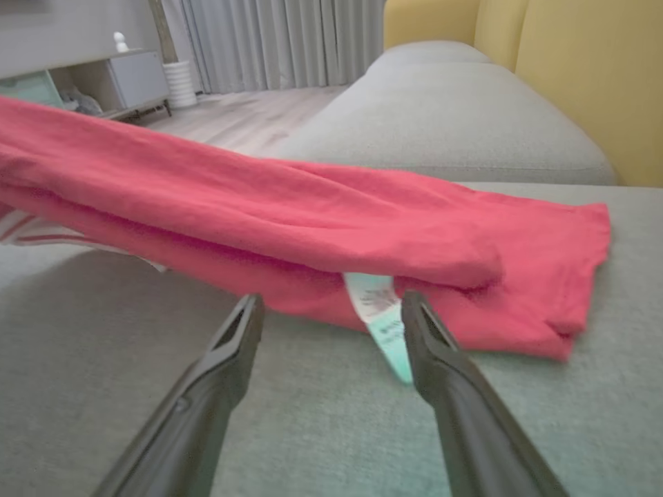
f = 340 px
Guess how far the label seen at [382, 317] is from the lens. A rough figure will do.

about 165 millimetres

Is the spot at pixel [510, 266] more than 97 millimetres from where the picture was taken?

yes

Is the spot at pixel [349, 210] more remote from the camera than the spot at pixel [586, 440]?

yes

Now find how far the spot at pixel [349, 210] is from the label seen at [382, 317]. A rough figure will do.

about 93 millimetres

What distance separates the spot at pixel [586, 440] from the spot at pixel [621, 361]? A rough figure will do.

about 50 millimetres

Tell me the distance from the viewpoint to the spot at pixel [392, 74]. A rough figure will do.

about 1133 millimetres

